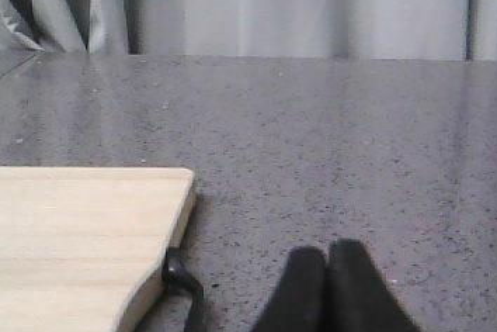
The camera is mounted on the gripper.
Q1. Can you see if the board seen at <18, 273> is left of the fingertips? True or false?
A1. True

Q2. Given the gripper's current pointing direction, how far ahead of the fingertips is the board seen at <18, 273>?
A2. 14.6 centimeters

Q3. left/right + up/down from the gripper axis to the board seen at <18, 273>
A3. Left: 12.7 centimeters and down: 9.3 centimeters

